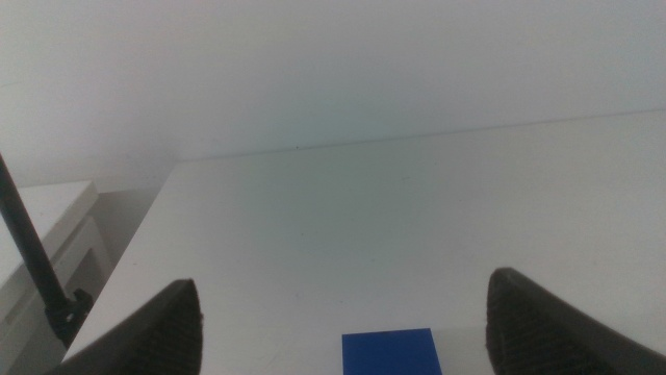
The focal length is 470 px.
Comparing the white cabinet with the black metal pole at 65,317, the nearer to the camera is the black metal pole.
